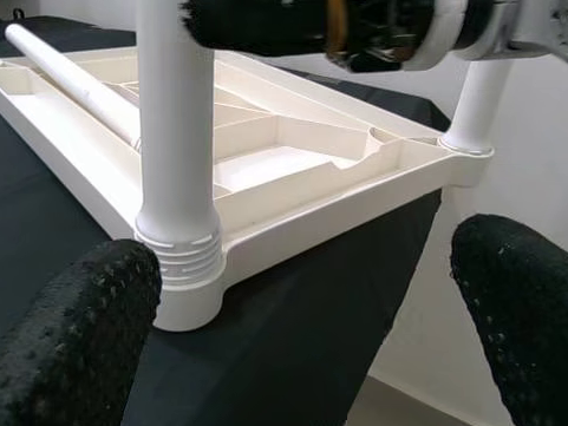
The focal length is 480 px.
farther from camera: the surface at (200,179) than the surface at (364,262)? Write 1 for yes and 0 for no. 0
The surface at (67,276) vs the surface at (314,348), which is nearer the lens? surface at (67,276)
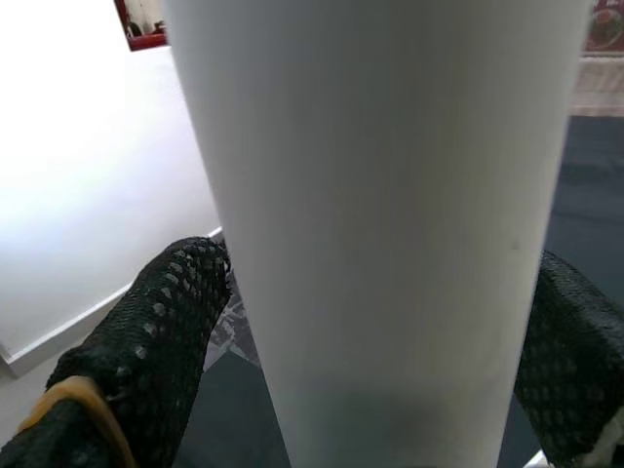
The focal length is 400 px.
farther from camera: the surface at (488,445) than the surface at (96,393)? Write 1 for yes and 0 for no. 1
